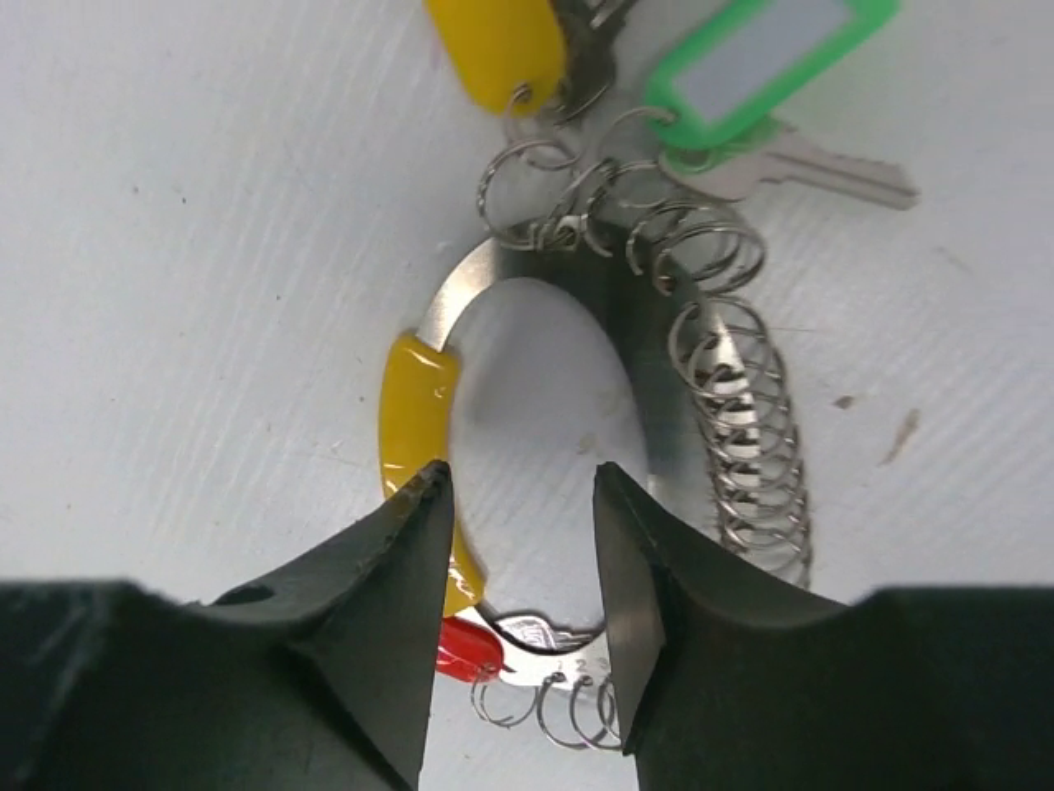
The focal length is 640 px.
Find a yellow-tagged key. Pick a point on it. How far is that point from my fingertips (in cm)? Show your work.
Where the fingertips would meet: pixel (523, 476), depth ≈ 14.9 cm
Yellow-tagged key: pixel (506, 45), depth ≈ 12.4 cm
Ahead = object depth - fingertip depth = 12.4 - 14.9 = -2.5 cm
Right of the fingertips ≈ -0.3 cm
Down from the fingertips ≈ -8.7 cm
Total distance = √(ahead² + right² + down²) = √((-2.5)² + (-0.3)² + (-8.7)²) = 9.1 cm
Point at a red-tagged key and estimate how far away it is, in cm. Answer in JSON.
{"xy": [470, 651], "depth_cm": 18.6}
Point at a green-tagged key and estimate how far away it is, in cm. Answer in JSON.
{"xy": [760, 50], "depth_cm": 11.6}
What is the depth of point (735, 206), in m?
0.13
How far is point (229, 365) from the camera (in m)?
0.16
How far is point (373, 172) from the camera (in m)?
0.14
